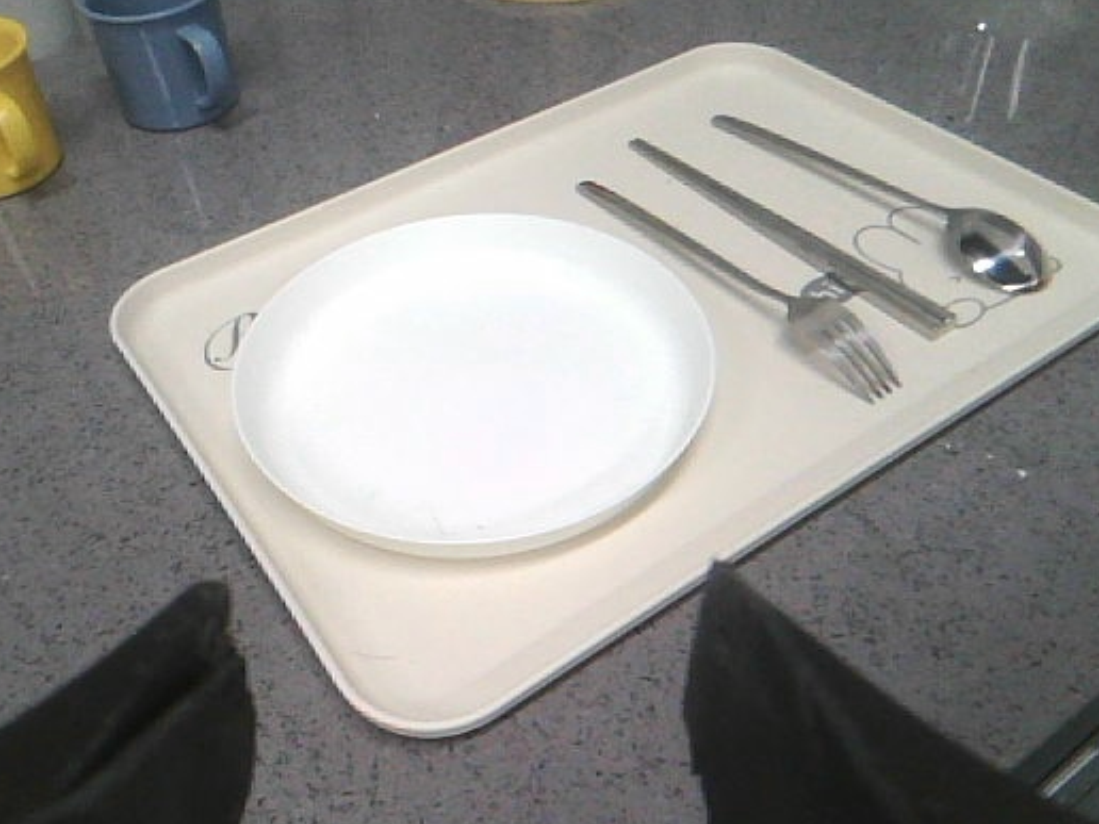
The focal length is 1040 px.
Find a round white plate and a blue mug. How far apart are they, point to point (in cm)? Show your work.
Round white plate: pixel (469, 386), depth ≈ 41.0 cm
Blue mug: pixel (152, 13), depth ≈ 52.8 cm
Gap in the image plane ≈ 24.9 cm
Depth gap = 52.8 − 41.0 = 11.8 cm
Total distance = √(gap in the image plane² + depth gap²) = √(24.9² + 11.8²) = 27.6 cm
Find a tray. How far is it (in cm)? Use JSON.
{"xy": [431, 646], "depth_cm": 33.1}
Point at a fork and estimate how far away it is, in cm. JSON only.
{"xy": [829, 333], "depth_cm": 40.4}
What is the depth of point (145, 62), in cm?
54.6
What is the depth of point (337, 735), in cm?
31.4
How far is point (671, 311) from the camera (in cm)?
41.6
